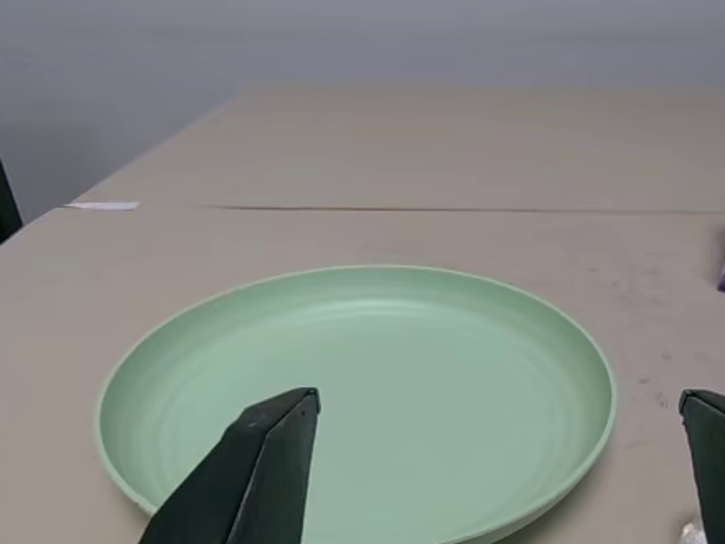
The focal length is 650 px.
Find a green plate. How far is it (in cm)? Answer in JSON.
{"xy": [467, 396], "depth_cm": 26.3}
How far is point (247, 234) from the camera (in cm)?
43.4
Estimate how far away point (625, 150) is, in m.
0.651
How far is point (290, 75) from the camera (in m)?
1.201
